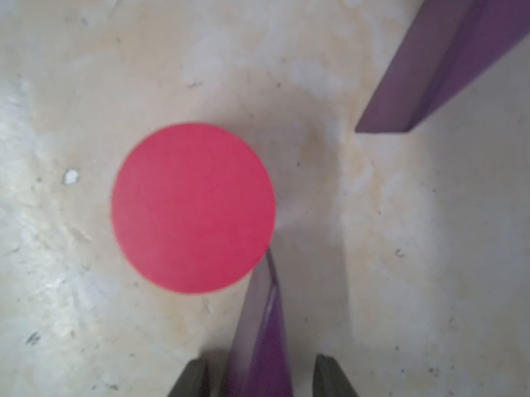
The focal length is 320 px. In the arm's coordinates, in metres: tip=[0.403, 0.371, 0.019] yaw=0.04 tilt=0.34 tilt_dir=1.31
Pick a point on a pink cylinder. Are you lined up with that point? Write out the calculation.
Pink cylinder: pixel (193, 208)
Spot straight below the gripper: (267, 366)
Error right in the picture ~ -0.017 m
Error up in the picture ~ 0.051 m
Picture right, in the arm's axes = (cos(yaw), sin(yaw)) = (cos(0.04), sin(0.04)) = (0.999, 0.040)
Picture up, in the arm's axes = (-sin(yaw), cos(yaw)) = (-0.040, 0.999)
Move = error right * picture right + error up * picture up = -0.017 * (0.999, 0.040) + 0.051 * (-0.040, 0.999) = (-0.019, 0.050) m
Target = tip + move = (0.403, 0.371) + (-0.019, 0.050) = (0.384, 0.421) m
Length of the move = sqrt((-0.019)**2 + 0.050**2) = 0.053 m
Lined up (within 0.02 m)? 0.053 >= 0.02, so no
